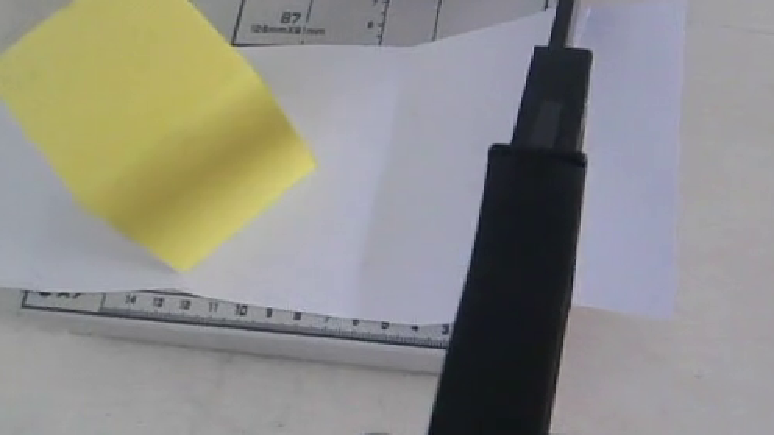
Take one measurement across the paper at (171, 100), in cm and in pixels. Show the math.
True span ~ 5.9 cm
Opposite edges: (65, 187), (234, 50)
Apparent span = sqrt((234 - 65)**2 + (187 - 50)**2) = 218 px
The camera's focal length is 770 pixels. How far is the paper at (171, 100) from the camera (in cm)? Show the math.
Distance from the camera = focal length * true span / apparent span = 770 * 5.9 / 218 = 20.8 cm
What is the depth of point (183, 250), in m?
0.259
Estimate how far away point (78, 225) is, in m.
0.278
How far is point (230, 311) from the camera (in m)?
0.259
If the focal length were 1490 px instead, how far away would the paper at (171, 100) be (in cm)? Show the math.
Distance from the camera = focal length * true span / apparent span = 1490 * 5.9 / 218 = 40.3 cm
